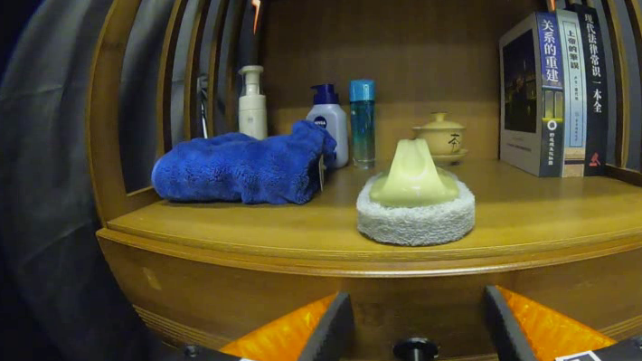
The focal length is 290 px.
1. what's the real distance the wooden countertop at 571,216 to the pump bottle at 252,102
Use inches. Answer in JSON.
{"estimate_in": 18.3}
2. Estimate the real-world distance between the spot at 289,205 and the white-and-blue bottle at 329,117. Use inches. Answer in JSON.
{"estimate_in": 9.2}
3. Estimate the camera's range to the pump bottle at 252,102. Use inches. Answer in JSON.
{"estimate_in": 18.2}
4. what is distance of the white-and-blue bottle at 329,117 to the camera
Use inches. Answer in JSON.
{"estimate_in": 17.4}
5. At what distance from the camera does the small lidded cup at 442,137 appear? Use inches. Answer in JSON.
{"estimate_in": 15.7}
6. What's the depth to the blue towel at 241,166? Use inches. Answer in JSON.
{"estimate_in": 10.1}
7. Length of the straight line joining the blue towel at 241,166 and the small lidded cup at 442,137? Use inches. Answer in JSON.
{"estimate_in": 11.6}
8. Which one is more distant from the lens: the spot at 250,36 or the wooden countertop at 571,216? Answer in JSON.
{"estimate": "spot at 250,36"}
